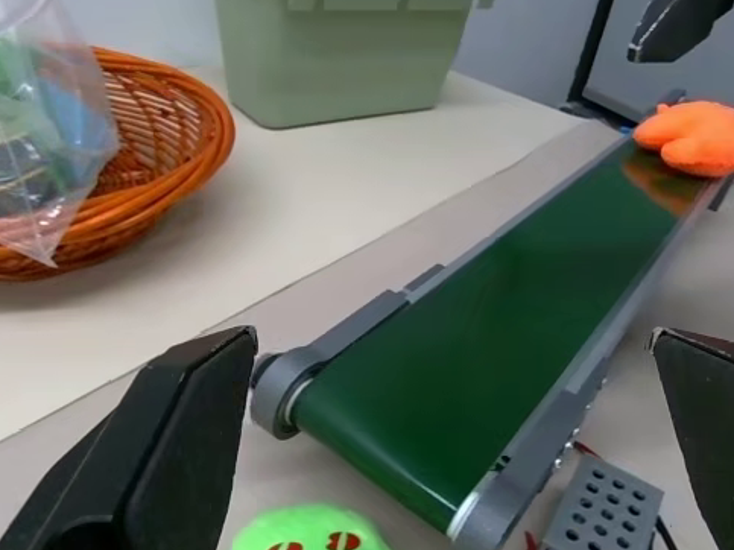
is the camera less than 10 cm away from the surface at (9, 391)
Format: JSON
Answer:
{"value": false}
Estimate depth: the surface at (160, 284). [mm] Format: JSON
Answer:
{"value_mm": 390}
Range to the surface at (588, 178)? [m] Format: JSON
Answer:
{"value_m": 0.453}
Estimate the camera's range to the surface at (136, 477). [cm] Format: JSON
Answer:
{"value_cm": 6.2}
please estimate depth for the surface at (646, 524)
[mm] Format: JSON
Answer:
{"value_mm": 242}
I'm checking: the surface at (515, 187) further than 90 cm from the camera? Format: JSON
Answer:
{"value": false}
